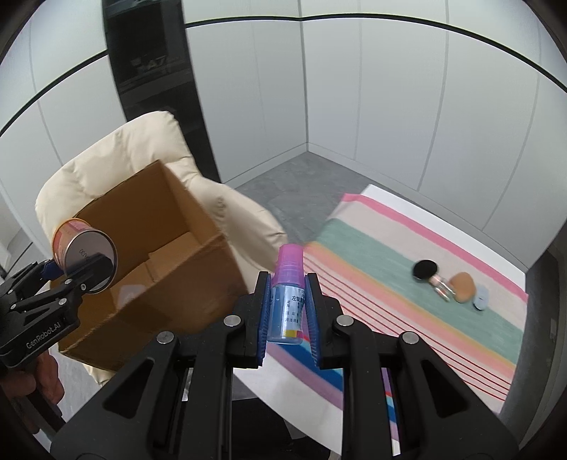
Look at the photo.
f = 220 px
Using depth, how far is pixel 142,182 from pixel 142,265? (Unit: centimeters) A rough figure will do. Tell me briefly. As the crow flies, pixel 142,182 to pixel 142,265 is 21 cm.
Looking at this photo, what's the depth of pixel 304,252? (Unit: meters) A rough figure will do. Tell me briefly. Measured from the camera, pixel 304,252 is 0.42 m away.
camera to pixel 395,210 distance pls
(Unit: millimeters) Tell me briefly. In this image, the depth of pixel 395,210 is roughly 483 mm.
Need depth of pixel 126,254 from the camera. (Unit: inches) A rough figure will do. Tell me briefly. Pixel 126,254 is at a depth of 16 in.
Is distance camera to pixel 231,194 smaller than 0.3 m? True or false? False
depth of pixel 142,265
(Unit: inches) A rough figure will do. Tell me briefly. The estimated depth of pixel 142,265 from the camera is 18 in.
